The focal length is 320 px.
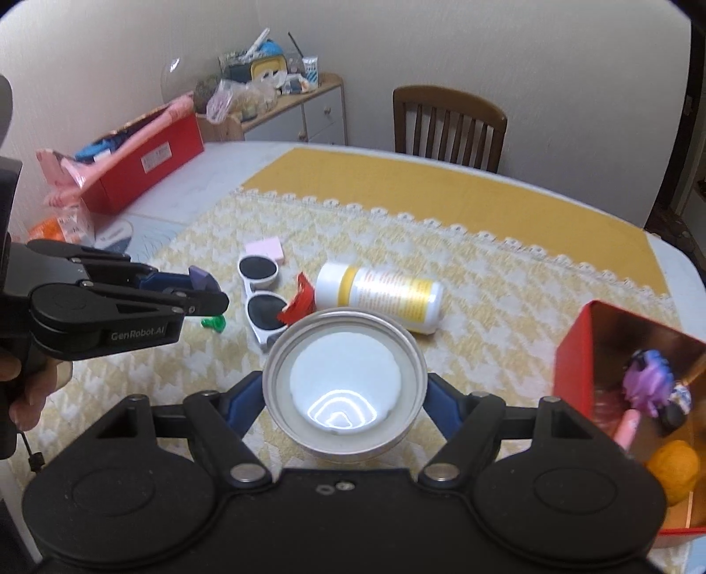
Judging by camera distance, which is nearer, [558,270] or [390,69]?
[558,270]

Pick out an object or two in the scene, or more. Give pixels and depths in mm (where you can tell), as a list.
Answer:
- orange ball (675, 470)
- long red carton (146, 165): 544 mm
- purple toy (649, 382)
- red wrapper (300, 304): 288 mm
- round tin (344, 389): 131 mm

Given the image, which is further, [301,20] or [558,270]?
[301,20]

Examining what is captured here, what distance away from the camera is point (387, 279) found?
269 mm

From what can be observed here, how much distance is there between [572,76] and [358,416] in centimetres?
119.8

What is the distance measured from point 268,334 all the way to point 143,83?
0.84 m

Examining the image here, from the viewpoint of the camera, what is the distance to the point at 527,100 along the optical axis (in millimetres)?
825

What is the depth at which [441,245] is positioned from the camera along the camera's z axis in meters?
0.36

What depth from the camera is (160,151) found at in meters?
0.56

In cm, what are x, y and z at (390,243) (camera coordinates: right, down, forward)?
(5.1, -6.7, 37.4)

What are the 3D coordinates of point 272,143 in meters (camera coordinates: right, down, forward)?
(-0.161, -0.345, 0.646)

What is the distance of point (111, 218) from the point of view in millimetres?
518

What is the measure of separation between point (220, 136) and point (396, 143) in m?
0.69

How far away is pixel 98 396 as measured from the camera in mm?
253

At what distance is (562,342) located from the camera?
24.6cm

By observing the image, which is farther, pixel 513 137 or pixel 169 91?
pixel 513 137

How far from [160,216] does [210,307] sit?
15.34 inches

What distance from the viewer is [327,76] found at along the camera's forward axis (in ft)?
3.35
